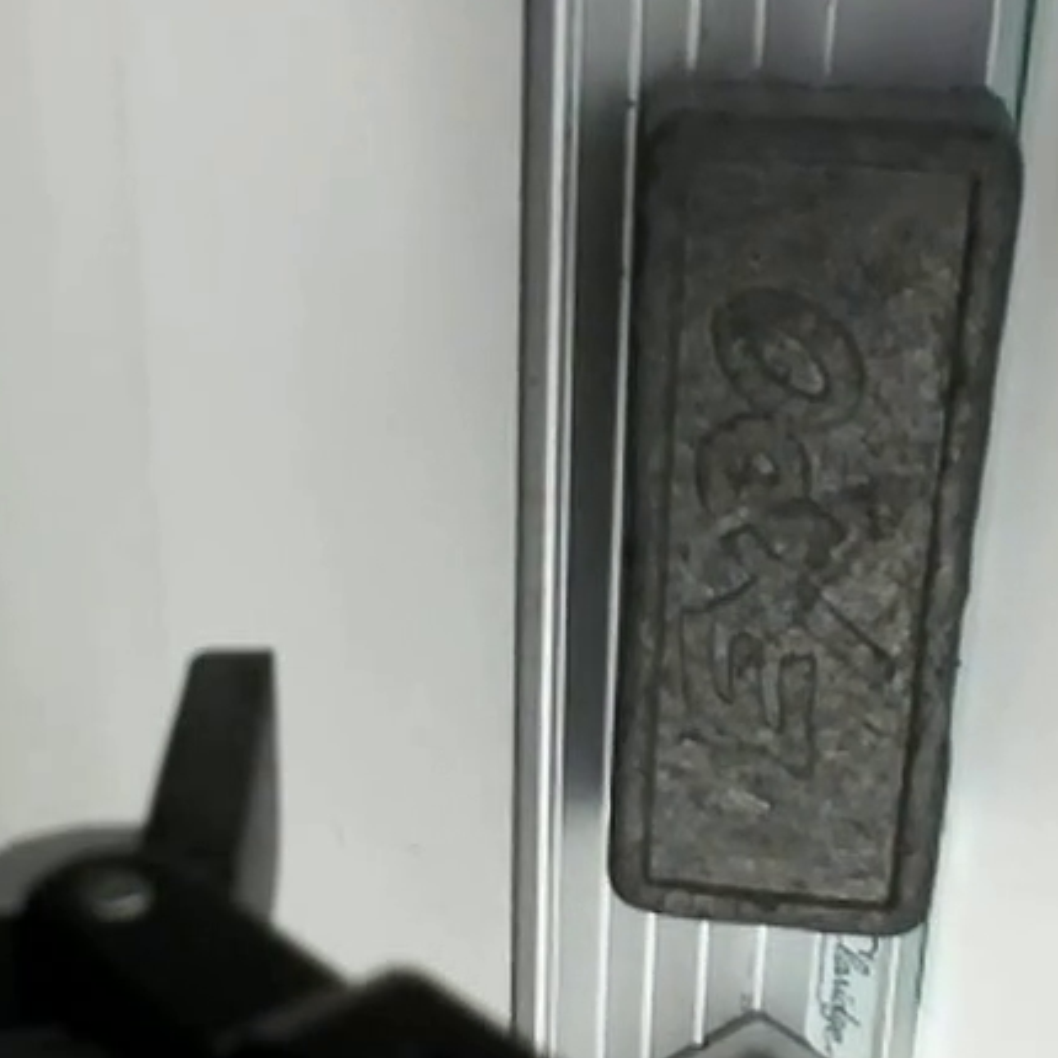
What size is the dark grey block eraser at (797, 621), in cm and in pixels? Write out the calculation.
Physical size ≈ 12.2 cm
Opposite edges: (776, 924), (835, 92)
Apparent size = √((835 - 776)² + (924 - 92)²) = 834 px
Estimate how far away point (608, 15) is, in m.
0.245
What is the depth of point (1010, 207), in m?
0.232
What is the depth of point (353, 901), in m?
0.498
